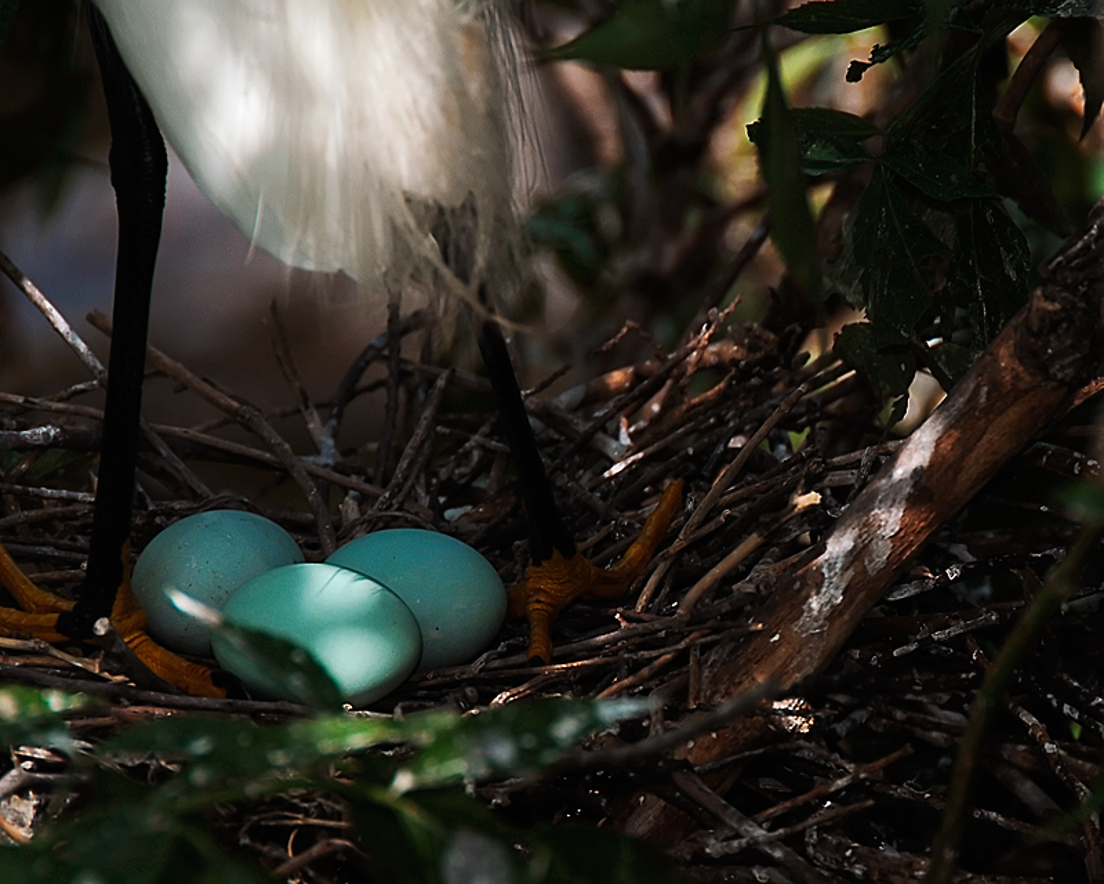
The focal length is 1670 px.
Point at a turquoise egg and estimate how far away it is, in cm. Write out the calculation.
Position in the image: (326, 629)
Edges: (224, 609), (420, 648)
Size in the image = √((420 - 224)² + (648 - 609)²) = 200 px
Physical size ≈ 4.0 cm
Depth = focal length · physical size / size in the image = 1670 · 4.0 / 200 = 33.4 cm
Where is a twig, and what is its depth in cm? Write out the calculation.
Position in the image: (246, 421)
Edges: (94, 311), (334, 535)
Size in the image = √((334 - 94)² + (535 - 311)²) = 328 px
Physical size ≈ 8.4 cm
Depth = focal length · physical size / size in the image = 1670 · 8.4 / 328 = 42.8 cm
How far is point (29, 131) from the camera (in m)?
0.537
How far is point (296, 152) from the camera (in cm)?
31.3
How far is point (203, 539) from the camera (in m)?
0.362
